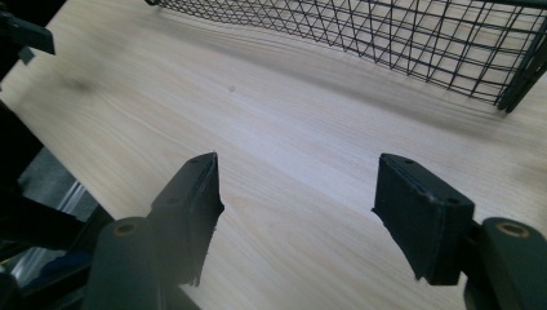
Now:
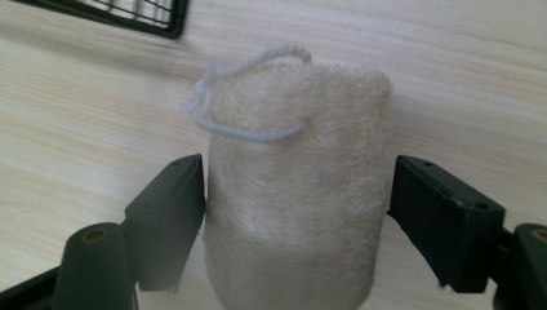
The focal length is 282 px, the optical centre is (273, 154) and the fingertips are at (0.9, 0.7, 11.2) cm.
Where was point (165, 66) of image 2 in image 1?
[486, 132]
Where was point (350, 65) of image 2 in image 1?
out of view
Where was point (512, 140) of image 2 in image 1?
out of view
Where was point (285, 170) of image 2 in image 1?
out of view
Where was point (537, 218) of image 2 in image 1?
out of view
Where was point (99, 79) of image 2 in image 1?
[416, 131]
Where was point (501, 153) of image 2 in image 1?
out of view
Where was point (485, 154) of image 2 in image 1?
out of view
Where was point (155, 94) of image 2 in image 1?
[469, 150]
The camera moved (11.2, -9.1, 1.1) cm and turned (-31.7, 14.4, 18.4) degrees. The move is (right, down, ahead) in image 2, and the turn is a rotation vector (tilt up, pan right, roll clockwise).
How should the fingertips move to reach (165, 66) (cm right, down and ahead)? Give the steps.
In image 1: (486, 132)
Lens distortion: small
Without the rotation = (486, 132) rotated by (31.7, -14.4, -18.4) degrees = (387, -102)
Parallax in x = 387 - 165 = 222 px
Pixels from centre = 387 - 273 = 114 px
Depth = (focal length · move right - pixels from centre · move ahead) / parallax = (282 · 11.2 - 114 · 1.1) / 222 = (3158.4 - 125.4) / 222 = 3033 / 222 = 13.7 cm
Right of the camera = (x - centre x) · depth / focal length = (165 - 273) · 13.7 / 282 = -5.2 cm
Down from the camera = (y - centre y) · depth / focal length = (66 - 154) · 13.7 / 282 = -4.3 cm
Offset = (right, down, depth) - fingertips = (-5.2, -4.3, 13.7) - (0.9, 0.7, 11.2) = (-6.1, -5.0, 2.5) cm
Would the fingertips close on that exact spot? no
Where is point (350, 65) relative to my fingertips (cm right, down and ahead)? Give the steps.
In image 1: out of view, so can't triangulate
Estimated depth ≈ 12.3 cm
Right of the camera = (x - centre x) · depth / focal length = (350 - 273) · 12.3 / 282 = 3.4 cm
Down from the camera = (y - centre y) · depth / focal length = (65 - 154) · 12.3 / 282 = -3.9 cm
Offset = (right, down, depth) - fingertips = (3.4, -3.9, 12.3) - (0.9, 0.7, 11.2) = (2.5, -4.6, 1.1) cm
Would the fingertips close on that exact spot? no
